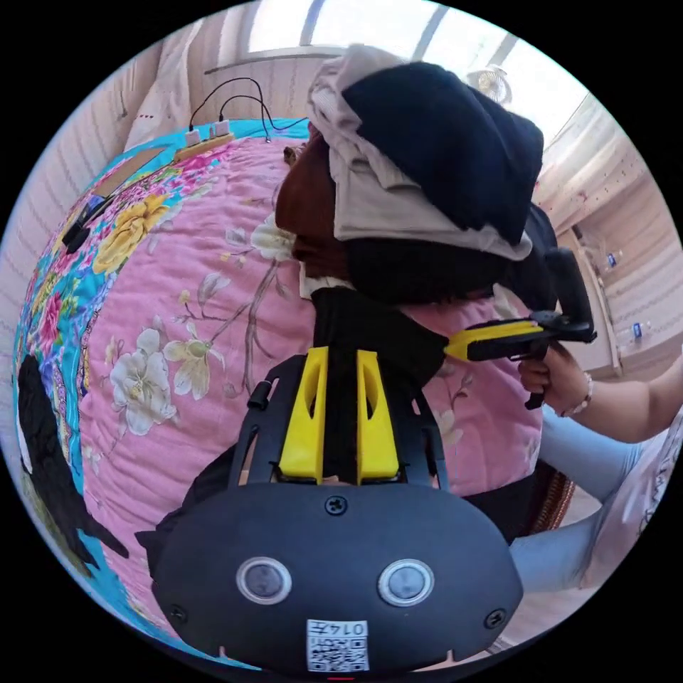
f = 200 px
nearer the camera, point (x=249, y=287) or point (x=408, y=311):
Point (x=249, y=287).
point (x=420, y=229) vs point (x=413, y=302) nearer:
Point (x=420, y=229).
point (x=484, y=270) range from camera:
19.9cm.
which nearer point (x=445, y=201) or point (x=339, y=255):
Point (x=445, y=201).
distance from point (x=445, y=201) to point (x=420, y=229):
3.8cm.
